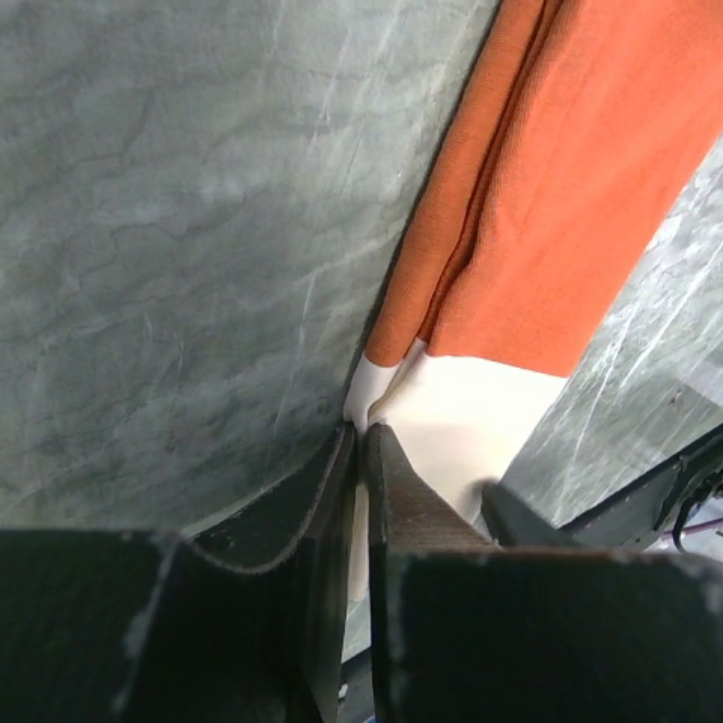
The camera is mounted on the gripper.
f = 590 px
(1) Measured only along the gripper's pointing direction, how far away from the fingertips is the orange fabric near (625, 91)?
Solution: 4.3 cm.
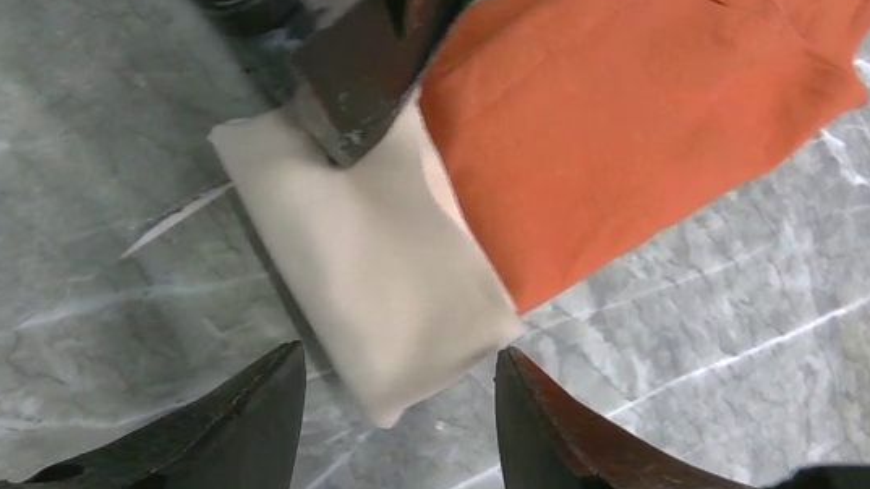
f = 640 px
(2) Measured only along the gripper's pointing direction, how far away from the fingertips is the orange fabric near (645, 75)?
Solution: 8.3 cm.
